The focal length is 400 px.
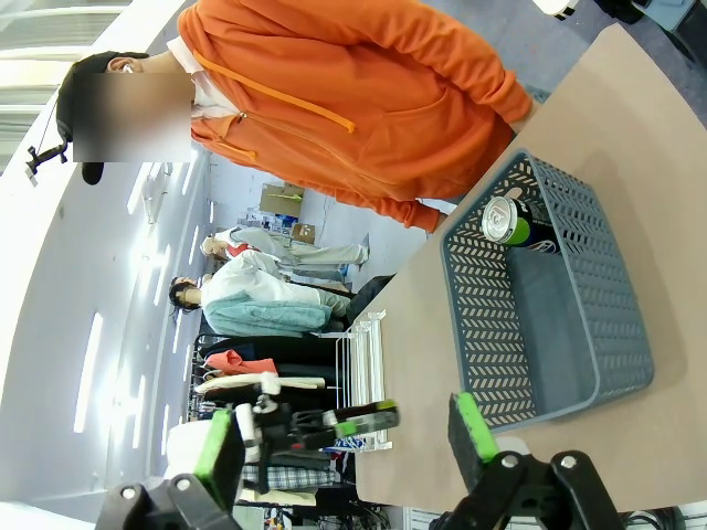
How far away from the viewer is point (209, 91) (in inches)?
24.30

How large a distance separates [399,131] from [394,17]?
203mm

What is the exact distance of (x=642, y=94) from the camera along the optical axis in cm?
42.2

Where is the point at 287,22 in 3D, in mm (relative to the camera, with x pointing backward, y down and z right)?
(-516, -381, -89)

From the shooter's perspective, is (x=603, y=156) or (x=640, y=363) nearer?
(x=640, y=363)

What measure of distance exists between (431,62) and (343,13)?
0.521 feet

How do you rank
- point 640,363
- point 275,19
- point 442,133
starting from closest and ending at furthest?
point 640,363 → point 275,19 → point 442,133

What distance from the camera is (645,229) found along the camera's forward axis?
1.410 feet

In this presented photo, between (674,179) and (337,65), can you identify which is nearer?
(674,179)

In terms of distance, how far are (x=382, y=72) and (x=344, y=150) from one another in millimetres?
154

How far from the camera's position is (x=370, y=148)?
67.6 cm

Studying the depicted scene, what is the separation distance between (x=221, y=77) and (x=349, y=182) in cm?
32.5

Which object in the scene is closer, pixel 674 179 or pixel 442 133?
pixel 674 179

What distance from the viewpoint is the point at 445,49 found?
54.2 centimetres

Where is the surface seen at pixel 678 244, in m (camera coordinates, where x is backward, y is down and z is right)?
(-0.368, -0.040, 0.400)

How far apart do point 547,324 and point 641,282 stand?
16.8cm

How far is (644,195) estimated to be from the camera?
433 mm

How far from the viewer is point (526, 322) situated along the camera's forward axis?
60.4 cm

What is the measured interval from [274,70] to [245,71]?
1.86 inches

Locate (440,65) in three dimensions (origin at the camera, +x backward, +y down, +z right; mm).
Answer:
(-568, -335, 147)

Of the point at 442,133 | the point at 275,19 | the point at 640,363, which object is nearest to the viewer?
the point at 640,363

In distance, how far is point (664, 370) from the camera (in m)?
0.370

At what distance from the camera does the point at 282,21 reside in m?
0.514
